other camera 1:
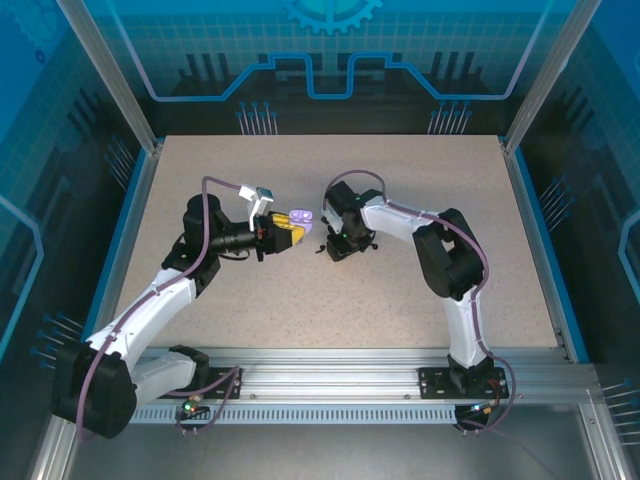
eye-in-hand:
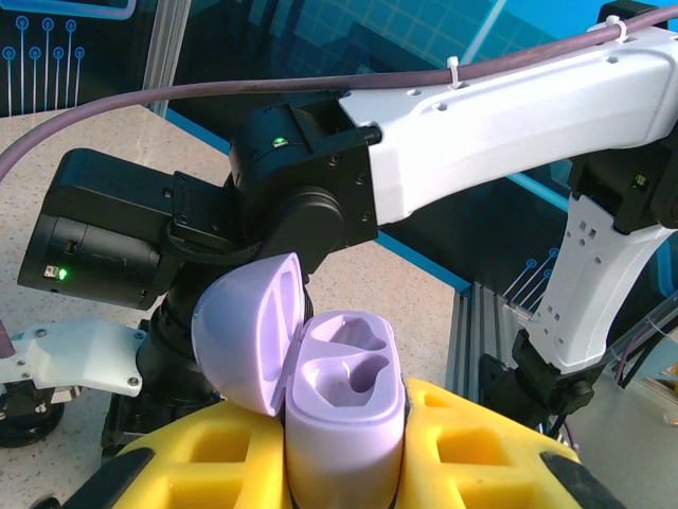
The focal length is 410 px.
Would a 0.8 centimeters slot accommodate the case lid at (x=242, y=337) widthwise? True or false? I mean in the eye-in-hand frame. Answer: false
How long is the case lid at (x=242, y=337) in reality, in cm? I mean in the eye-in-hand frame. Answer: approximately 2.8 centimeters
